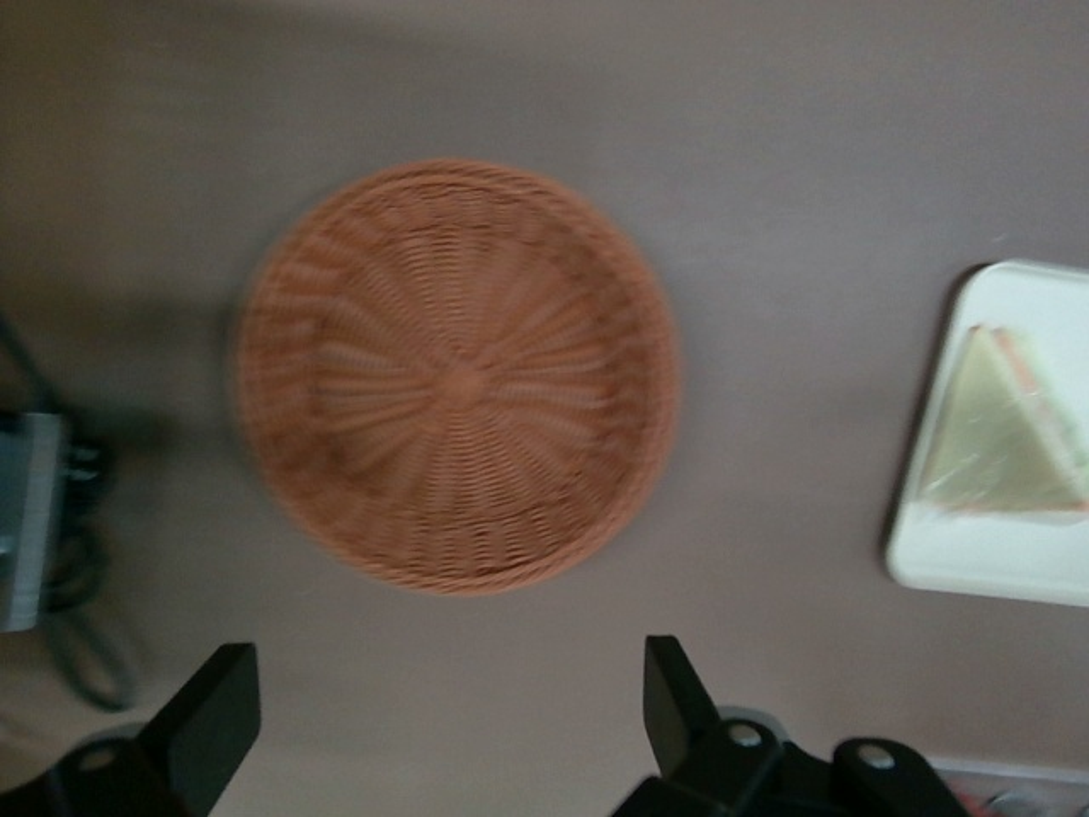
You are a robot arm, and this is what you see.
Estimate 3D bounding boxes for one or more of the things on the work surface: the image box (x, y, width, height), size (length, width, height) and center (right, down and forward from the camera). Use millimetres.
- brown wicker basket: [238, 160, 441, 434]; [286, 282, 62]; [-58, -16, 467] mm

